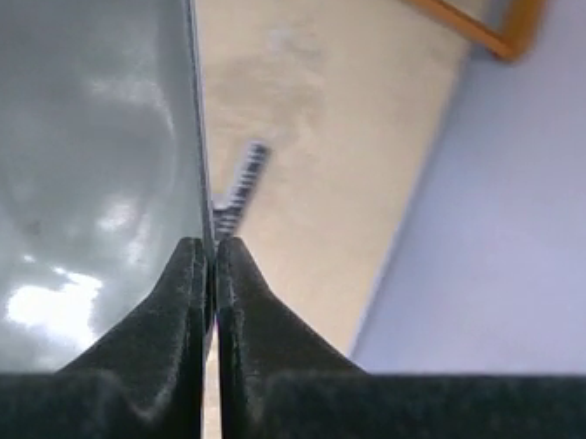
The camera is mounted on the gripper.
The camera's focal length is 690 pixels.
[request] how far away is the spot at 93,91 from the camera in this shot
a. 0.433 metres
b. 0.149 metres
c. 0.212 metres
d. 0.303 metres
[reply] b. 0.149 metres
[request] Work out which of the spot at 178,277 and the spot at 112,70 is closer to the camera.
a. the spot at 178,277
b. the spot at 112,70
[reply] a. the spot at 178,277
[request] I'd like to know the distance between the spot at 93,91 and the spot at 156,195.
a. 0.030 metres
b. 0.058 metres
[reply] a. 0.030 metres
